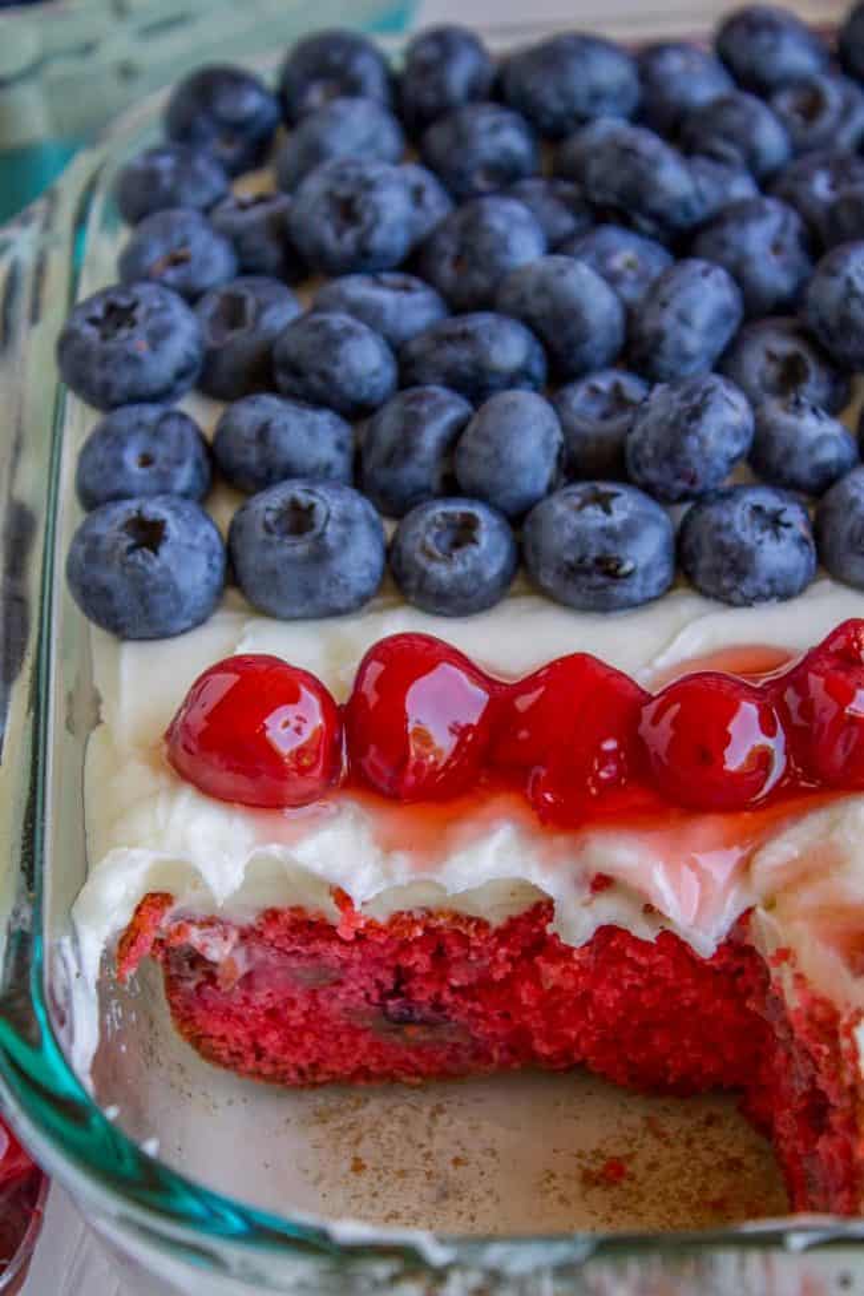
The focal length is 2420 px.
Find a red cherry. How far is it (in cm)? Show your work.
Location: (257, 734)
Endpoints: (172, 721), (340, 747)
Span in the image = sqrt((340 - 172)^2 + (747 - 721)^2) = 170 px
True span: about 1.9 cm
Distance = focal length * true span / span in the image = 2420 * 1.9 / 170 = 27.0 cm
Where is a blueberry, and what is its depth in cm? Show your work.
Location: (146, 566)
Endpoints: (67, 574), (223, 558)
Span in the image = sqrt((223 - 67)^2 + (574 - 558)^2) = 157 px
True span: about 1.8 cm
Distance = focal length * true span / span in the image = 2420 * 1.8 / 157 = 27.7 cm
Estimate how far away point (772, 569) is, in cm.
27.8
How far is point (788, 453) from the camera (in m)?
0.290
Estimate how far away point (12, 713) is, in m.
0.284
